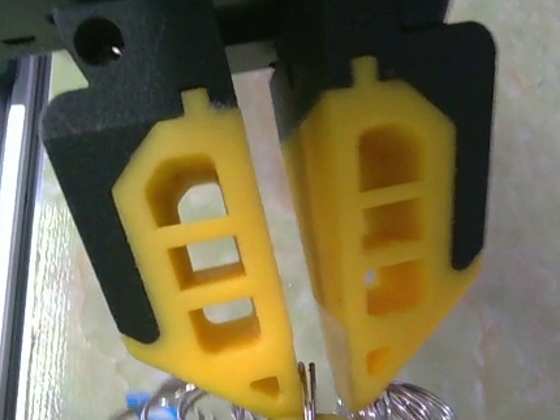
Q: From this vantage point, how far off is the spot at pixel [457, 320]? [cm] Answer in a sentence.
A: The range from the camera to the spot at pixel [457, 320] is 31.1 cm.
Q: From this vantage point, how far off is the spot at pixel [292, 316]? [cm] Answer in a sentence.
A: The range from the camera to the spot at pixel [292, 316] is 29.9 cm.
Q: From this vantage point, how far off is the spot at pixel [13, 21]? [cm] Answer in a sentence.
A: The range from the camera to the spot at pixel [13, 21] is 7.7 cm.
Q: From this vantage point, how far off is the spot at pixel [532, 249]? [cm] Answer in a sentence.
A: The range from the camera to the spot at pixel [532, 249] is 33.7 cm.
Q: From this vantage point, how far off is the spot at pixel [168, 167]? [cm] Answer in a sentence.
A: The range from the camera to the spot at pixel [168, 167] is 7.3 cm.
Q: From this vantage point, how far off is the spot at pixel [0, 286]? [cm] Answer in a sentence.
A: The range from the camera to the spot at pixel [0, 286] is 28.7 cm.
